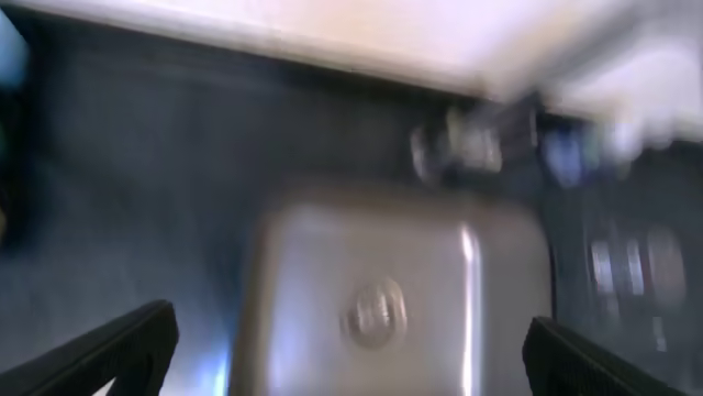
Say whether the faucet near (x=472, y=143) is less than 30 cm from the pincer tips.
no
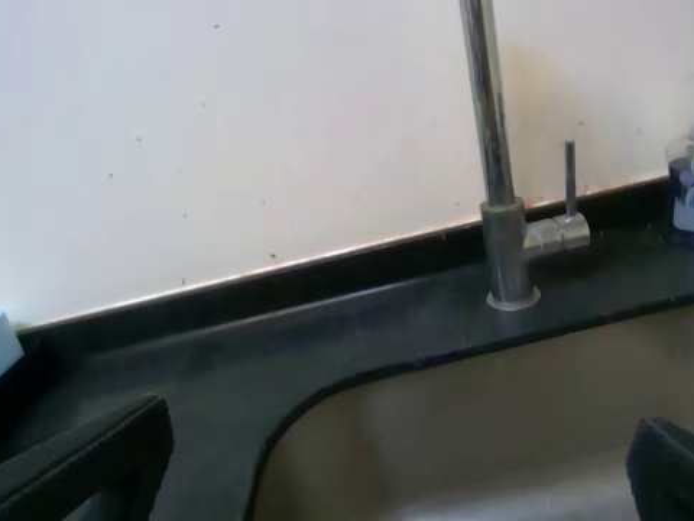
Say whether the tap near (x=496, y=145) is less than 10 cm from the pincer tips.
no
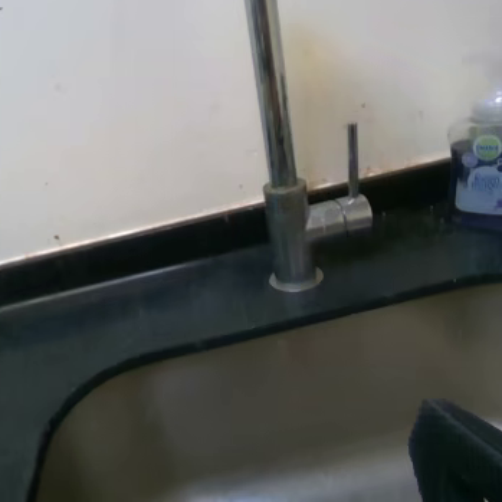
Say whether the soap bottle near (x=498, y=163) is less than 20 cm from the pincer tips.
no
